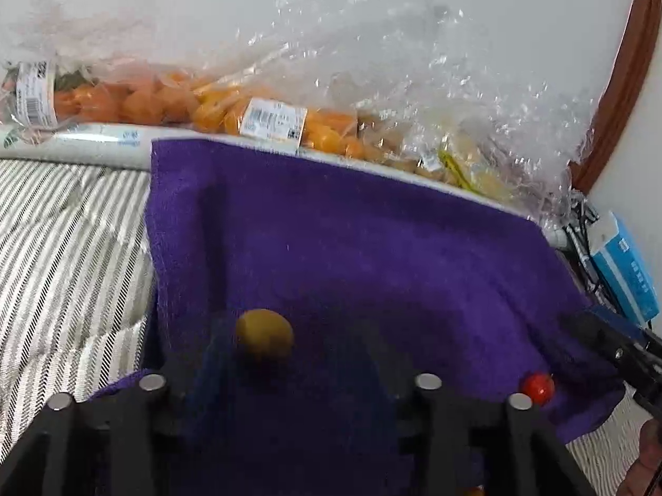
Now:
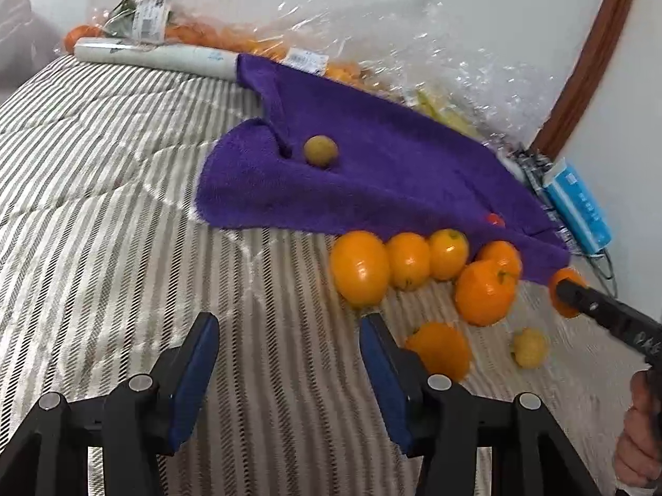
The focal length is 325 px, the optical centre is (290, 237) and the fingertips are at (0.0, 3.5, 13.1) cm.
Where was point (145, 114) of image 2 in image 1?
[24, 273]
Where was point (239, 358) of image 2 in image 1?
out of view
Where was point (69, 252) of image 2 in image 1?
out of view
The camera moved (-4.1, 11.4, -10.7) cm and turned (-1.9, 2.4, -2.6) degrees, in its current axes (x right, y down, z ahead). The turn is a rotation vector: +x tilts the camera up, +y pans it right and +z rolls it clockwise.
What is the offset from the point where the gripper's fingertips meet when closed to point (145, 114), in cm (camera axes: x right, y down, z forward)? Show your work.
In image 1: (24, 273)
Lens distortion: too large to triangulate
Estimated depth ≈ 23.9 cm
Right of the camera ≈ -12.1 cm
Down from the camera ≈ -10.3 cm
Offset = (right, down, depth) − fingertips = (-12.1, -10.3, 23.9) − (0.0, 3.5, 13.1) = (-12.1, -13.8, 10.8) cm
If I closed now, would that point be between the fingertips? no
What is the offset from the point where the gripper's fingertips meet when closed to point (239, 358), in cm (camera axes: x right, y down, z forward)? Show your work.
In image 1: out of view, so can't triangulate
Estimated depth ≈ 13.1 cm
Right of the camera ≈ -2.2 cm
Down from the camera ≈ 5.2 cm
Offset = (right, down, depth) − fingertips = (-2.2, 5.2, 13.1) − (0.0, 3.5, 13.1) = (-2.2, 1.7, 0.0) cm
If I closed now, would that point be between the fingertips? maybe
